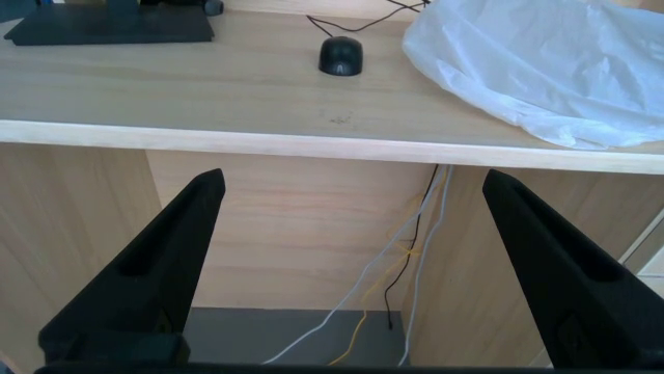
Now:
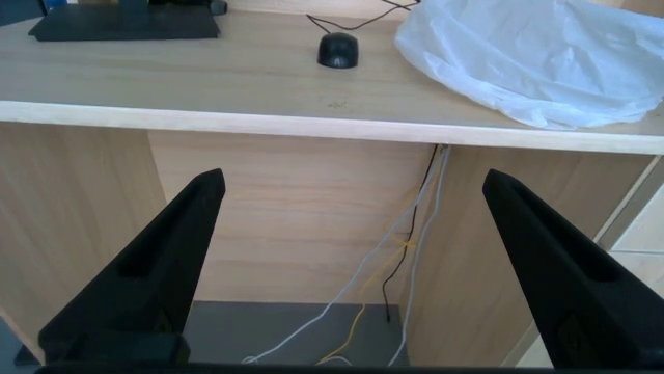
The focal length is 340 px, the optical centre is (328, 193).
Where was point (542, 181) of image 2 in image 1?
[557, 194]
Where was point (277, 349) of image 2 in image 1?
[277, 358]
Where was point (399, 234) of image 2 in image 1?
[403, 241]
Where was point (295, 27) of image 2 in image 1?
[294, 28]
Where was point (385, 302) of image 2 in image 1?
[387, 309]
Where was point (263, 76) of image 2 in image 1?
[258, 85]
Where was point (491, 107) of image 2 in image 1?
[512, 123]
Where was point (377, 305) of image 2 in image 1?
[378, 312]
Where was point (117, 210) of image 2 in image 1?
[109, 219]
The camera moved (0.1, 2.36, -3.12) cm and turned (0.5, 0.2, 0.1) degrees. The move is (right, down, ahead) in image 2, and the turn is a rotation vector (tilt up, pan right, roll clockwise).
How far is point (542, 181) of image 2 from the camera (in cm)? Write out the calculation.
Match in image 1: (557, 194)
Lens distortion: small
Without the rotation = (557, 194) rotated by (-0.5, -0.2, -0.1) degrees = (555, 197)
Parallax in y = 197 - 181 = 16 px
Pixels from centre = 197 - 193 = 4 px
Depth = (focal length * move down - pixels from centre * move ahead) / parallax = (340 * 2.36 - 4 * (-3.12)) / 16 = (802.4 - (-12.48)) / 16 = 814.88 / 16 = 50.9 cm
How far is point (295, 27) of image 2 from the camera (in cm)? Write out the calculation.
Match in image 1: (294, 28)
Lens distortion: small
Without the rotation = (294, 28) rotated by (-0.5, -0.2, -0.1) degrees = (293, 32)
Parallax in y = 32 - 27 = 5 px, too small to triangulate
Estimated depth ≈ 56.4 cm
